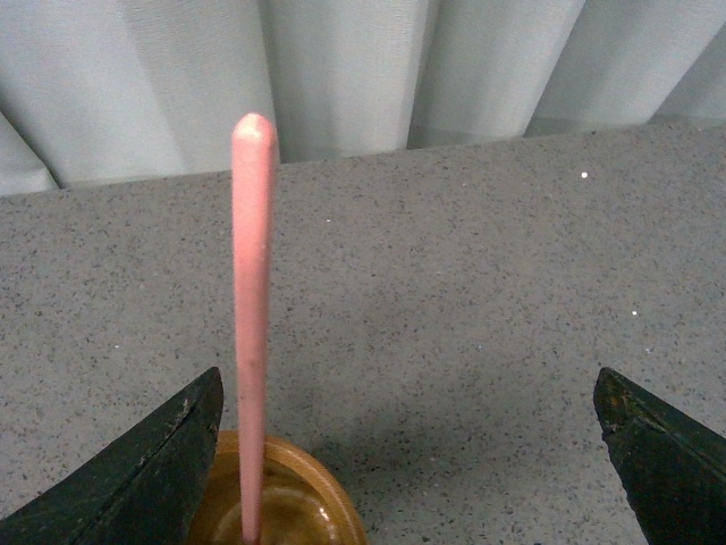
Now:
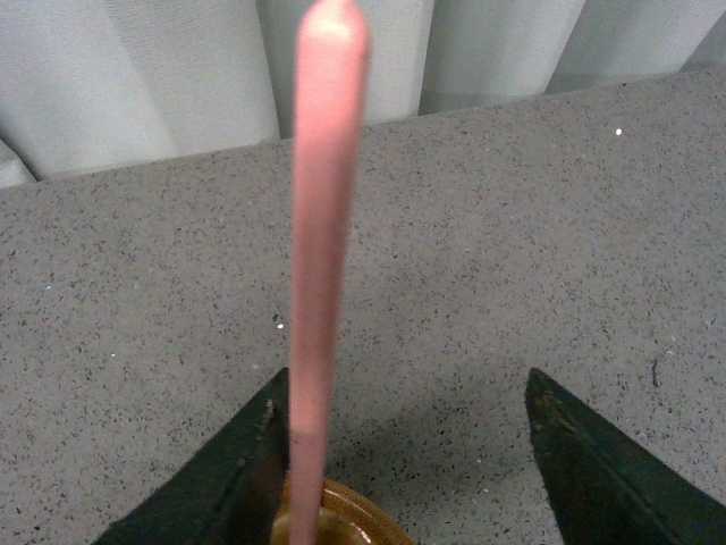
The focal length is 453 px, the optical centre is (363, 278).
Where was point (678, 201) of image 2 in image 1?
[632, 240]
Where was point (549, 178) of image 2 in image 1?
[518, 213]
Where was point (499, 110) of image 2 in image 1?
[478, 149]
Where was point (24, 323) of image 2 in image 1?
[40, 313]
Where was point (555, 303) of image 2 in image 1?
[512, 325]
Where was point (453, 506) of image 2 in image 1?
[406, 497]
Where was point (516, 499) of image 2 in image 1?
[462, 494]
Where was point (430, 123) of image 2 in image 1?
[415, 157]
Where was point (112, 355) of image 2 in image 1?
[116, 347]
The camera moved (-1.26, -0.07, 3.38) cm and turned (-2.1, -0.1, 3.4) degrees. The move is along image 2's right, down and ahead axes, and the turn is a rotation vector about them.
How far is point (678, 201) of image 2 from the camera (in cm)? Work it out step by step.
Match in image 1: (632, 240)
Lens distortion: small
Corrected for the turn = (632, 240) rotated by (2.1, 0.1, -3.4) degrees = (631, 207)
Disparity in x = 631 - 678 = -47 px
Pixels from centre = 631 - 363 = 268 px
Depth = (focal length · move right - pixels from centre · move ahead) / disparity = (453 · (-1.26) - 268 · 3.38) / (-47) = (-570.78 - 905.84) / (-47) = -1476.62 / (-47) = 31.4 cm
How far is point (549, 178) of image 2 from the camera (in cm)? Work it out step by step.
Match in image 1: (518, 213)
Lens distortion: small
Corrected for the turn = (518, 213) rotated by (2.1, 0.1, -3.4) degrees = (515, 187)
Disparity in x = 515 - 549 = -34 px
Pixels from centre = 515 - 363 = 152 px
Depth = (focal length · move right - pixels from centre · move ahead) / disparity = (453 · (-1.26) - 152 · 3.38) / (-34) = (-570.78 - 513.76) / (-34) = -1084.54 / (-34) = 31.9 cm
